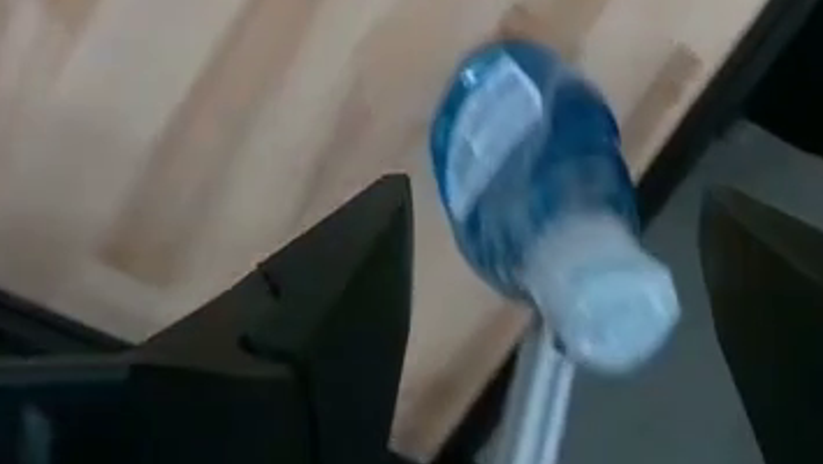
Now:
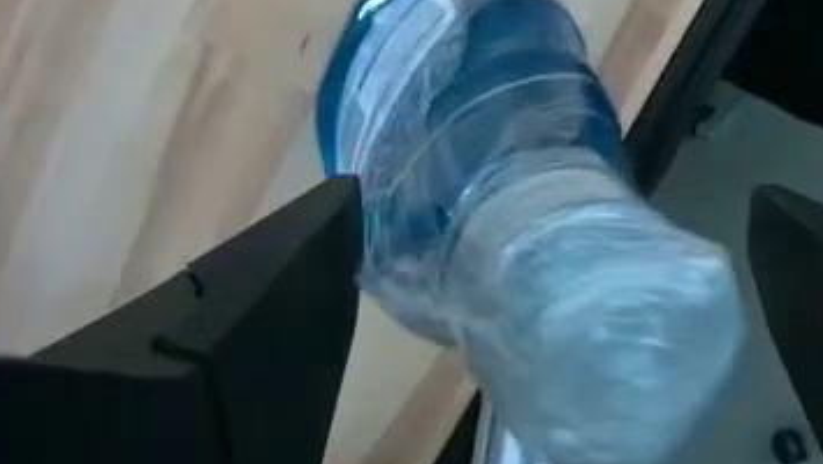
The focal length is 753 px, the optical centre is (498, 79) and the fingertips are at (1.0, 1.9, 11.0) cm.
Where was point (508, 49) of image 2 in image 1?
[574, 137]
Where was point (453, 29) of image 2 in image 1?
[542, 114]
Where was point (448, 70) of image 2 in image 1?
[540, 154]
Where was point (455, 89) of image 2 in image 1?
[544, 169]
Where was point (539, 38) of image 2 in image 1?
[591, 132]
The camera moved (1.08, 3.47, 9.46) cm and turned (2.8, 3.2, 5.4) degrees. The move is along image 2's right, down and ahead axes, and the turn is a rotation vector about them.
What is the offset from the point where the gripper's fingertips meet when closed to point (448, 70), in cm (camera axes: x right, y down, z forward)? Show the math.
Same point in image 1: (540, 154)
Lens distortion: small
Without the rotation = (540, 154) rotated by (-2.8, -3.2, -5.4) degrees = (507, 189)
Parallax in y = 189 − 70 = 119 px
Pixels from centre = 189 − 79 = 110 px
Depth = (focal length × move down − pixels from centre × move ahead) ÷ parallax = (753 × 3.47 − 110 × 9.46) ÷ 119 = (2612.91 − 1040.6) ÷ 119 = 1572.31 ÷ 119 = 13.2 cm
Right of the camera = (x − centre x) × depth ÷ focal length = (448 − 498) × 13.2 ÷ 753 = -0.9 cm
Down from the camera = (y − centre y) × depth ÷ focal length = (70 − 79) × 13.2 ÷ 753 = -0.2 cm
Offset = (right, down, depth) − fingertips = (-0.9, -0.2, 13.2) − (1.0, 1.9, 11.0) = (-1.9, -2.1, 2.2) cm
Between the fingers? no
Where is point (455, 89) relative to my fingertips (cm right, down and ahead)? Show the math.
Same point in image 1: (544, 169)
Lens distortion: small
Without the rotation = (544, 169) rotated by (-2.8, -3.2, -5.4) degrees = (512, 204)
Parallax in y = 204 − 89 = 115 px
Pixels from centre = 204 − 79 = 125 px
Depth = (focal length × move down − pixels from centre × move ahead) ÷ parallax = (753 × 3.47 − 125 × 9.46) ÷ 115 = (2612.91 − 1182.5) ÷ 115 = 1430.41 ÷ 115 = 12.4 cm
Right of the camera = (x − centre x) × depth ÷ focal length = (455 − 498) × 12.4 ÷ 753 = -0.7 cm
Down from the camera = (y − centre y) × depth ÷ focal length = (89 − 79) × 12.4 ÷ 753 = 0.2 cm
Offset = (right, down, depth) − fingertips = (-0.7, 0.2, 12.4) − (1.0, 1.9, 11.0) = (-1.7, -1.7, 1.4) cm
Between the fingers? no
